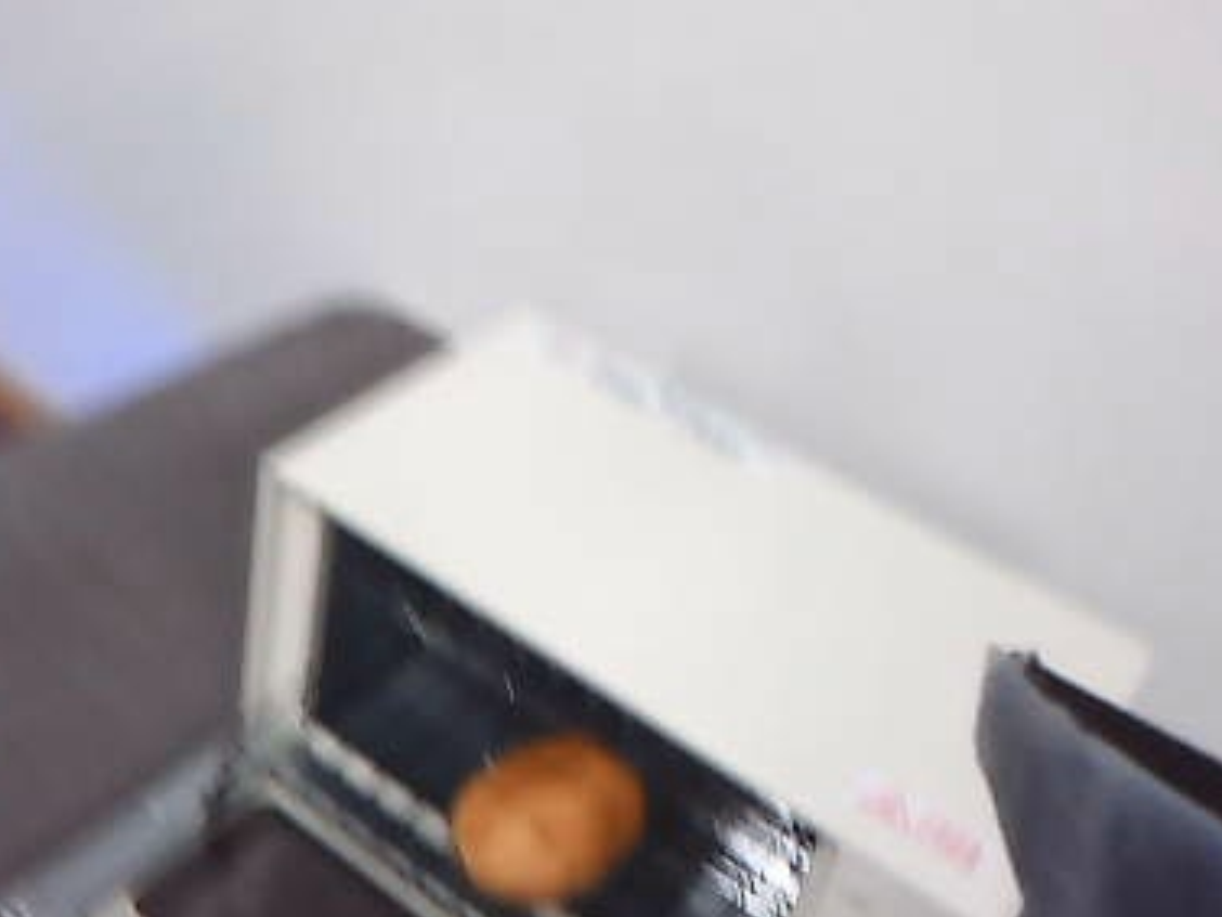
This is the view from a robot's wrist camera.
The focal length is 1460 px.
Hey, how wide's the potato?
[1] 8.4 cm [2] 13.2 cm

1

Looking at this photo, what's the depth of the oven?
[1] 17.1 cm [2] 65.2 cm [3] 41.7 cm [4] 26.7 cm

2

